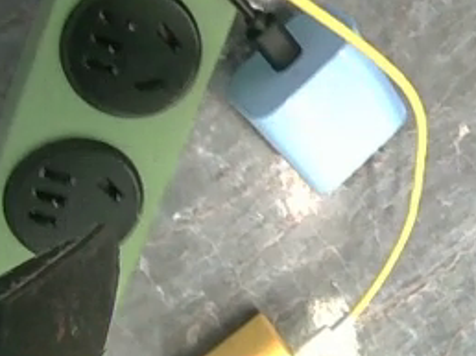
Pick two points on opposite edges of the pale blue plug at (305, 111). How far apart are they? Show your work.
Actual span: about 3.8 cm
Opposite edges: (271, 145), (364, 55)
Span in the image = sqrt((364 - 271)^2 + (145 - 55)^2) = 129 px
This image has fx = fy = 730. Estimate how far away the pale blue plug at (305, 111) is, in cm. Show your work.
Depth = focal length * actual span / span in the image = 730 * 3.8 / 129 = 21.5 cm
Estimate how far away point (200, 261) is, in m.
0.255
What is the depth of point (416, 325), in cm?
30.6
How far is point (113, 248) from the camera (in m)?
0.148
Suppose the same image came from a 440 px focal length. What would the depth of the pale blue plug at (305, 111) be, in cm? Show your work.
Depth = focal length * actual span / span in the image = 440 * 3.8 / 129 = 13.0 cm
